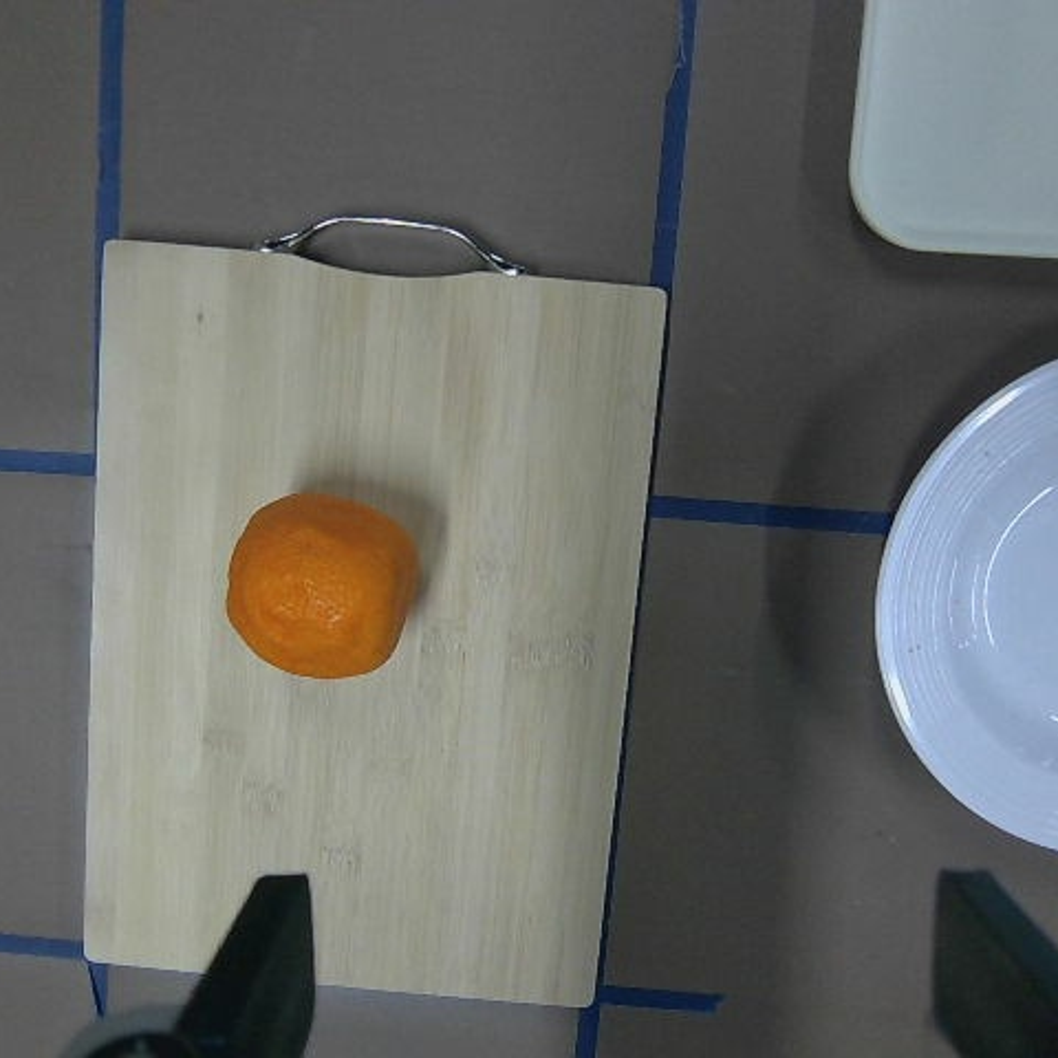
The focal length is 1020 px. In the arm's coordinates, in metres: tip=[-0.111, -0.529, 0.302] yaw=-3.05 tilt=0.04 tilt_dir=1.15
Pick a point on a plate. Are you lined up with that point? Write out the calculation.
Plate: at (1054, 589)
Where the gripper would land: (577, 566)
Error right in the picture ≈ 0.213 m
Error up in the picture ≈ -0.013 m
Picture right, in the arm's axes = (cos(yaw), sin(yaw)) = (cos(-3.05), sin(-3.05)) = (-0.996, -0.091)
Picture up, in the arm's axes = (-sin(yaw), cos(yaw)) = (0.091, -0.996)
Move = error right · picture right + error up · picture up = 0.213 · (-0.996, -0.091) + (-0.013) · (0.091, -0.996) = (-0.213, -0.006) m
New position = tip + move = (-0.111, -0.529) + (-0.213, -0.006) = (-0.324, -0.535) m
Length of the move = √((-0.213)² + (-0.006)²) = 0.213 m
Lined up (within 0.02 m)? 0.213 ≥ 0.02, so no
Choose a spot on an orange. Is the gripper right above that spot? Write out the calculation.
Orange: at (325, 571)
Where the gripper would land: (577, 566)
Error right in the picture ≈ -0.097 m
Error up in the picture ≈ 0.010 m
Picture right, in the arm's axes = (cos(yaw), sin(yaw)) = (cos(-3.05), sin(-3.05)) = (-0.996, -0.091)
Picture up, in the arm's axes = (-sin(yaw), cos(yaw)) = (0.091, -0.996)
Move = error right · picture right + error up · picture up = -0.097 · (-0.996, -0.091) + 0.010 · (0.091, -0.996) = (0.098, -0.001) m
New position = tip + move = (-0.111, -0.529) + (0.098, -0.001) = (-0.013, -0.530) m
Length of the move = √(0.098² + (-0.001)²) = 0.098 m
Lined up (within 0.02 m)? 0.098 ≥ 0.02, so no
